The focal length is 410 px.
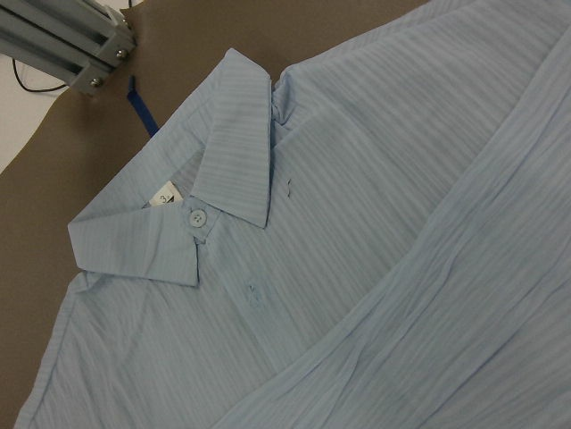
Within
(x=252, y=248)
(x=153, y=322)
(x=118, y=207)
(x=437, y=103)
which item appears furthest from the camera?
(x=118, y=207)

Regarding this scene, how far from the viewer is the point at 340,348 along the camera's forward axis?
239 mm

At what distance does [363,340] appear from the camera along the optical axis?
0.235 metres

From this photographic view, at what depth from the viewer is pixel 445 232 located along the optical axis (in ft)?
0.729

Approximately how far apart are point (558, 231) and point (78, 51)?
1.118ft

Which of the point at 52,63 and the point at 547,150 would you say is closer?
the point at 547,150

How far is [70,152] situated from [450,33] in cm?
31.8

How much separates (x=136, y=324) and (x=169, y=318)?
0.103 ft

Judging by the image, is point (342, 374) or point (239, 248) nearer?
point (342, 374)

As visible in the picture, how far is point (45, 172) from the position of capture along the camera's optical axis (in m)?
0.377

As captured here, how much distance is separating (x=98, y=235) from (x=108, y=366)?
0.333 feet

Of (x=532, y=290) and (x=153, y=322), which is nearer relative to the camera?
(x=532, y=290)

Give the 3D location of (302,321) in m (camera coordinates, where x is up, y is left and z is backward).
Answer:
(-0.066, -0.009, -0.253)

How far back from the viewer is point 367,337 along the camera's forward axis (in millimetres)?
234

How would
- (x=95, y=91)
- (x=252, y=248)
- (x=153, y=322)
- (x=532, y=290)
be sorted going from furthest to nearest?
1. (x=95, y=91)
2. (x=153, y=322)
3. (x=252, y=248)
4. (x=532, y=290)

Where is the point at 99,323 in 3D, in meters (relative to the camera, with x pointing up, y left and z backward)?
(-0.087, 0.148, -0.325)

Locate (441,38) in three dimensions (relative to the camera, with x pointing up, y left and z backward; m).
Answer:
(0.100, -0.089, -0.238)

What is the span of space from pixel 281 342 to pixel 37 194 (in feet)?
0.904

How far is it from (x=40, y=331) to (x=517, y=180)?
37.9 cm

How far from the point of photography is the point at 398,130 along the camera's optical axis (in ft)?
0.793

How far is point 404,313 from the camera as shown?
0.226 m

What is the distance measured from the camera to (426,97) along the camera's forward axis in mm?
237

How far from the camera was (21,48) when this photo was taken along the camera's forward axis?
0.955ft
